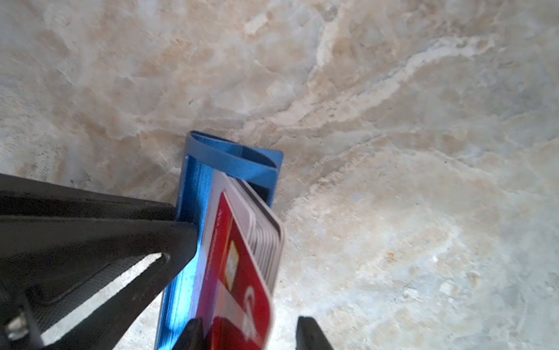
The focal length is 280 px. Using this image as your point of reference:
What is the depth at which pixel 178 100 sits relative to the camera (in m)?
0.13

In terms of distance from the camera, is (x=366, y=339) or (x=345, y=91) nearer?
(x=345, y=91)

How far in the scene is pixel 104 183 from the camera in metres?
0.14

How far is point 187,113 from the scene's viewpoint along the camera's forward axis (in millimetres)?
130

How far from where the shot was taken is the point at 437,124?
0.432 feet

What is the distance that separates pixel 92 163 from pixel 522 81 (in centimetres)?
19.9

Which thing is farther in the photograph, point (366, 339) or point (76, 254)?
point (366, 339)

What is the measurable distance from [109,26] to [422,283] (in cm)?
19.0

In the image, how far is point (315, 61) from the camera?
12.7 cm

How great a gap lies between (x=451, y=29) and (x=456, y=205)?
72 millimetres

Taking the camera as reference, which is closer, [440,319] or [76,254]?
[76,254]

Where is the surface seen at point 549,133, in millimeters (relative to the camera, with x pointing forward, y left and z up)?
(133, -114, 17)

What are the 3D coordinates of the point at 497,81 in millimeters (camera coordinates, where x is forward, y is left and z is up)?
(129, -91, 37)

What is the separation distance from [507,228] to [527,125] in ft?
0.14

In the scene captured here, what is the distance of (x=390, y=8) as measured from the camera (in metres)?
0.12

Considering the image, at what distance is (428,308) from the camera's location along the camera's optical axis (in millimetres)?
148

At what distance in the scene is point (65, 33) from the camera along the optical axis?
0.12 meters

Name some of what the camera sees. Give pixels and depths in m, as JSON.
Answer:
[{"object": "red card", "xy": [236, 296], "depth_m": 0.079}]
